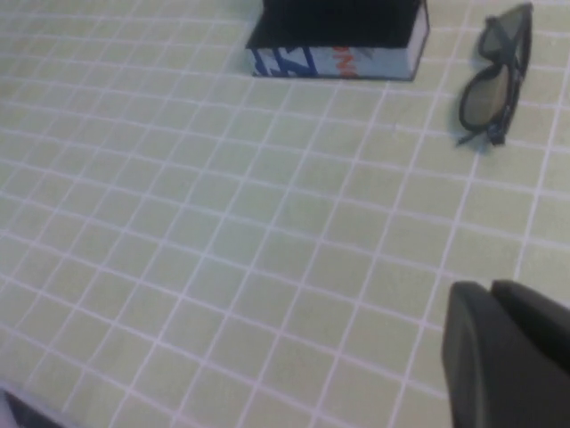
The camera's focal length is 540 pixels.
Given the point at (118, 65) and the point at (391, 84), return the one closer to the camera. point at (391, 84)
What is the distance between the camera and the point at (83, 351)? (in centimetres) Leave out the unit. 46.2
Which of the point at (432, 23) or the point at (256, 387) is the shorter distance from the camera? point at (256, 387)
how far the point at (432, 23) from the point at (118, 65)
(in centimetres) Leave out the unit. 37.6
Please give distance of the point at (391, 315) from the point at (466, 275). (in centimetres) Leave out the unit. 6.0
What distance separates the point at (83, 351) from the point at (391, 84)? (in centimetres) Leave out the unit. 36.2
